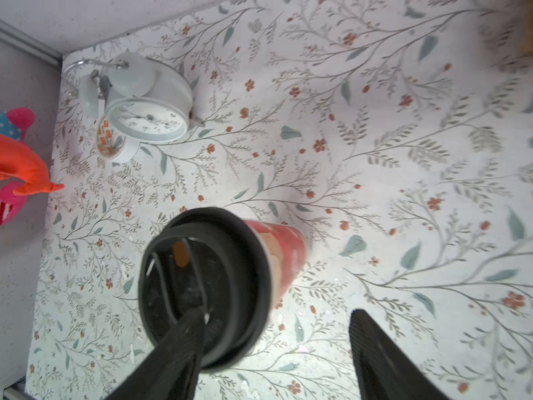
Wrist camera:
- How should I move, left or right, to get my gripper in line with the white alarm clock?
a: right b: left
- b
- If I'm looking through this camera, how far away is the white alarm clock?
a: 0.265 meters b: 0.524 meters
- a
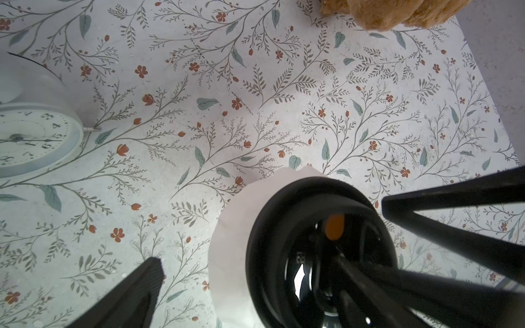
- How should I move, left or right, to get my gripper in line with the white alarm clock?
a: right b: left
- b
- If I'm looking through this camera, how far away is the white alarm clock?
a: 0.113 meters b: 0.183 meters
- b
